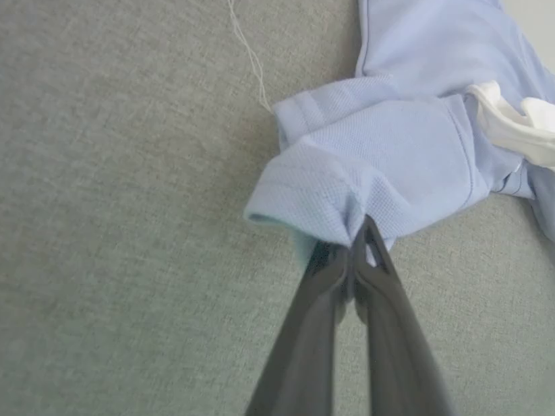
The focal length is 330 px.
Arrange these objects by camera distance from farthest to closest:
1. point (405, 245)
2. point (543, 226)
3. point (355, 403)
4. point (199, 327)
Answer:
point (543, 226) > point (405, 245) > point (355, 403) > point (199, 327)

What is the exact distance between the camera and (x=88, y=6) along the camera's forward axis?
13.7cm

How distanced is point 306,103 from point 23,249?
0.392 feet

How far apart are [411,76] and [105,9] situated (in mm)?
161

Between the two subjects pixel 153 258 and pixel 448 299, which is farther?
pixel 448 299

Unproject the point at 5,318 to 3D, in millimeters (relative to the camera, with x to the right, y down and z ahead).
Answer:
(-87, 36, 119)

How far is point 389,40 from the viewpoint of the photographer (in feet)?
0.63

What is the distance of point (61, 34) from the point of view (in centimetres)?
13.2

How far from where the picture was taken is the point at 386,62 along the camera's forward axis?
19.3cm

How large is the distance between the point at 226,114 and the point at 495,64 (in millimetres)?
220

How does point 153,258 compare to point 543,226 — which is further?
point 543,226

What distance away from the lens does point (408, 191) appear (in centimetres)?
14.3

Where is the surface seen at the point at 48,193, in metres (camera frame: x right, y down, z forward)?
(-0.078, -0.005, 0.126)

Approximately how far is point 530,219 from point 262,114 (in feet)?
0.92

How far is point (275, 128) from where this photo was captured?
0.542ft

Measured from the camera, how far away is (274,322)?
0.16 m

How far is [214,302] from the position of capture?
0.15m

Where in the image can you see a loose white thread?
(240, 36)
